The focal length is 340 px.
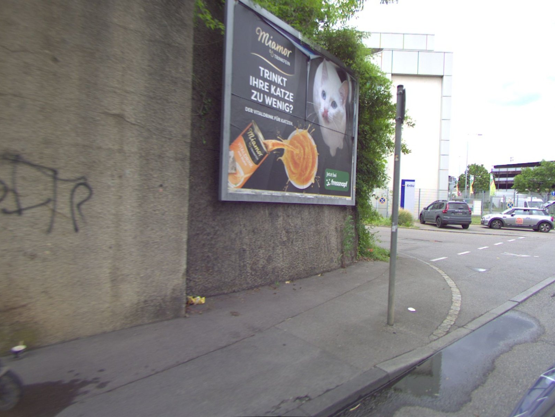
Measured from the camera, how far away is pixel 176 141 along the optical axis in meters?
3.76

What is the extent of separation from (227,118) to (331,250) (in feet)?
11.2

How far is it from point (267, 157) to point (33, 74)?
314 centimetres

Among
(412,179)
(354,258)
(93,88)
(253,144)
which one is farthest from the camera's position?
(412,179)

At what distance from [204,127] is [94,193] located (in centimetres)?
198

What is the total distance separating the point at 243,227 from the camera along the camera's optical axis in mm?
5182

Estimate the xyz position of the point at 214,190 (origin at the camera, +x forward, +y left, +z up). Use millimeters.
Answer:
(4837, 893, 239)

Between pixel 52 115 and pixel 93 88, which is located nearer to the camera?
pixel 52 115

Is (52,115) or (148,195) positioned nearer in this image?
(52,115)

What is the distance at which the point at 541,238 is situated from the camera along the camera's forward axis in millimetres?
15212

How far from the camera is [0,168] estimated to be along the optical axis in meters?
2.72

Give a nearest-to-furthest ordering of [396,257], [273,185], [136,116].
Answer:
[136,116]
[273,185]
[396,257]

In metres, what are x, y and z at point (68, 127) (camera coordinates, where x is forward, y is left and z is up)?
(3.04, 1.86, 0.70)

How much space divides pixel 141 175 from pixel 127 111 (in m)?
0.61

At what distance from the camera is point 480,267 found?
836 centimetres

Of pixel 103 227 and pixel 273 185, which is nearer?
pixel 103 227

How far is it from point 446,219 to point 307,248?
1681cm

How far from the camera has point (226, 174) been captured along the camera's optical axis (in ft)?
15.5

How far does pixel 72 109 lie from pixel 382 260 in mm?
6994

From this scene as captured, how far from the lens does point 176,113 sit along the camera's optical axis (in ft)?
12.2

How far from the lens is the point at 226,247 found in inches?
194

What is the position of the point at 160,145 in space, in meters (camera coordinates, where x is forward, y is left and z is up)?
(3.64, 1.24, 0.65)

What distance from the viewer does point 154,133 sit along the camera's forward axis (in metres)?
3.58
